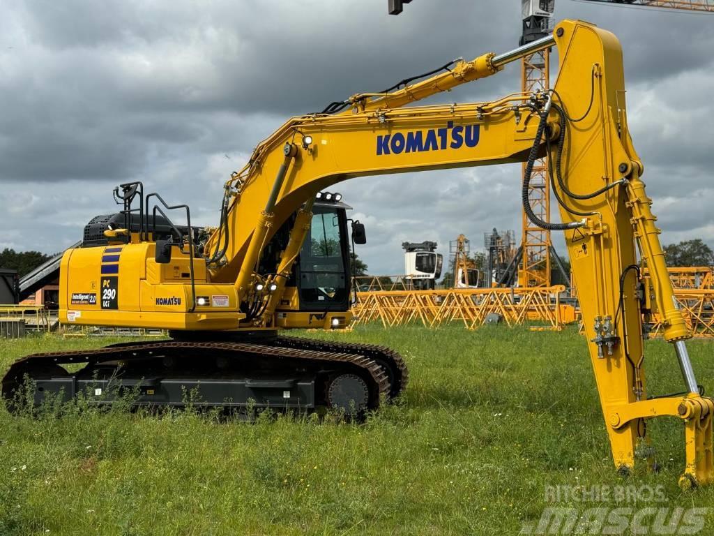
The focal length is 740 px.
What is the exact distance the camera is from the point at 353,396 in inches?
392

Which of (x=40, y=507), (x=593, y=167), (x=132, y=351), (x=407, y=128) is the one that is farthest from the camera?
(x=132, y=351)

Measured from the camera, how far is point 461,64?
9.13m

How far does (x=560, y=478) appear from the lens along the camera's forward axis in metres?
7.05

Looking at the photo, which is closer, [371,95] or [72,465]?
[72,465]

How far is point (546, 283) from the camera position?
49.9m

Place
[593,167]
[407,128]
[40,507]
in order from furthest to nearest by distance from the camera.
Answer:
[407,128] → [593,167] → [40,507]

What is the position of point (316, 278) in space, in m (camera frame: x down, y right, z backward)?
(0.16, -0.62, -11.48)

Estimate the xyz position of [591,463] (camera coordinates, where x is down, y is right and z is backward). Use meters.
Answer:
(1.92, 2.31, -7.30)

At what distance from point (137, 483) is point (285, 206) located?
15.3 feet

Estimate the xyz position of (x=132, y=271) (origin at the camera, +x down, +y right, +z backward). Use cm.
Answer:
(4, -322, -1062)

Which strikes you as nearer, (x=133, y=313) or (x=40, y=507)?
(x=40, y=507)

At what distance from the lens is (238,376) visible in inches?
421

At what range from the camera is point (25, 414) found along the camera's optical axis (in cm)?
1038

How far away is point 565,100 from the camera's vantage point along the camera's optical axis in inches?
307

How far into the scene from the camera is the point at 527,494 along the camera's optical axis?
21.8ft

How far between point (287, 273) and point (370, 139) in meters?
2.66

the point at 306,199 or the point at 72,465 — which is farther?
the point at 306,199

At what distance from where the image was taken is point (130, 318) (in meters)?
10.6

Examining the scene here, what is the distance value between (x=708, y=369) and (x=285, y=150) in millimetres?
9701

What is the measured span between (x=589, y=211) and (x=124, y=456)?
5.65 metres

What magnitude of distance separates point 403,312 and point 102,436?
1027 inches

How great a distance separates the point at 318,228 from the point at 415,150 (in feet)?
9.80
